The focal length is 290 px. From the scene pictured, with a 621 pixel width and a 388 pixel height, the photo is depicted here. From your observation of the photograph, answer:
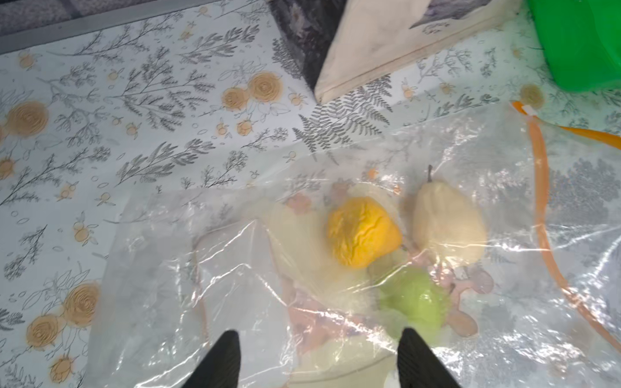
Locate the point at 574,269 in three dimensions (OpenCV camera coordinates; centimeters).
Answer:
(34.6, 9.1, 38.4)

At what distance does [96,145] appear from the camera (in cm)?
33.2

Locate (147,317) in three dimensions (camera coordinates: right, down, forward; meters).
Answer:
(-0.167, 0.119, 0.312)

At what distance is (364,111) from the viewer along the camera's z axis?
0.383 m

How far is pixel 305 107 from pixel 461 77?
0.234 m

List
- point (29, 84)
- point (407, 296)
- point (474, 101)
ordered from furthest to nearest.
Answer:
point (474, 101) > point (29, 84) > point (407, 296)

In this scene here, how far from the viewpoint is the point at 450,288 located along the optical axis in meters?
0.358

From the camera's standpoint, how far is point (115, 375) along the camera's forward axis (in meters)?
0.300

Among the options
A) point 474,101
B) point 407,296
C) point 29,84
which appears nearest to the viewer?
point 407,296

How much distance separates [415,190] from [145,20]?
0.400 meters

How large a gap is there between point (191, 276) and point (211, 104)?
7.49 inches

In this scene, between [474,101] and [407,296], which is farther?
[474,101]

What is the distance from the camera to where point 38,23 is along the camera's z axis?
34.5cm

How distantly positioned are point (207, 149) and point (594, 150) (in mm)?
543

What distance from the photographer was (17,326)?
296 mm

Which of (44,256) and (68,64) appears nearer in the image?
(44,256)

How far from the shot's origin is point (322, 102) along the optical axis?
1.228 feet

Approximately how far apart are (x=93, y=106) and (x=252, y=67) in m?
0.190

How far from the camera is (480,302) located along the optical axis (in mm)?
360

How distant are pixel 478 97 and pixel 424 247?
227mm

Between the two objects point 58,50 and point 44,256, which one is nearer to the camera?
point 44,256

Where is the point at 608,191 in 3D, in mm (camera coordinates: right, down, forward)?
(425, -4, 411)

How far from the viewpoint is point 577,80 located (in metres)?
0.394
